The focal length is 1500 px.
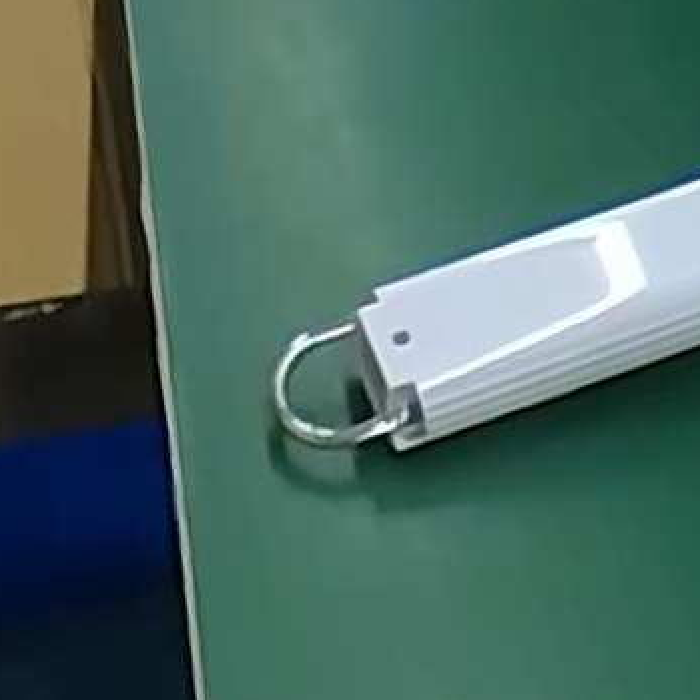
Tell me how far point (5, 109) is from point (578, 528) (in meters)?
0.42

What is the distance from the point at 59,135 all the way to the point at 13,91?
33 mm

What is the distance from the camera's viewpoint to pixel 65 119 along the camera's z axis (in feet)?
2.35

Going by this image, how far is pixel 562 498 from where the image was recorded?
0.39 meters

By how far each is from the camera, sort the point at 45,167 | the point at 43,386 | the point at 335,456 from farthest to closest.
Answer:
the point at 43,386 → the point at 45,167 → the point at 335,456

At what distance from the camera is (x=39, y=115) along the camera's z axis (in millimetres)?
715

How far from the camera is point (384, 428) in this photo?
36.9 cm

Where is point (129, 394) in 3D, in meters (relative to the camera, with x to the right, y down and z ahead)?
(-0.127, 0.025, 0.880)

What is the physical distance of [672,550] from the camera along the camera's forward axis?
15.79 inches

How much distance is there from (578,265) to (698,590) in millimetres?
97

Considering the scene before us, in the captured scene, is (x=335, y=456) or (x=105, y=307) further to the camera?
(x=105, y=307)

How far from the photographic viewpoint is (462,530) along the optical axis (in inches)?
15.22

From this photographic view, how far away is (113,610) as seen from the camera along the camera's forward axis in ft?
4.04

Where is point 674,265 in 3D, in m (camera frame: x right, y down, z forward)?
(0.082, -0.021, 0.373)

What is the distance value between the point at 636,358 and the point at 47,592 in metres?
0.92

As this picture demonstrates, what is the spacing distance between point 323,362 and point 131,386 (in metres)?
0.49

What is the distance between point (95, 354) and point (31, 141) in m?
0.15

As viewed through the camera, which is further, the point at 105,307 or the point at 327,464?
the point at 105,307

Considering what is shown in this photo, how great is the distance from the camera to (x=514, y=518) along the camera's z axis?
38.7cm

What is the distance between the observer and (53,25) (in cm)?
66.1

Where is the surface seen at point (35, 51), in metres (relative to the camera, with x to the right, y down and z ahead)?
(-0.140, -0.133, 0.673)

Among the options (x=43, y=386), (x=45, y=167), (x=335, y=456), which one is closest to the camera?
(x=335, y=456)
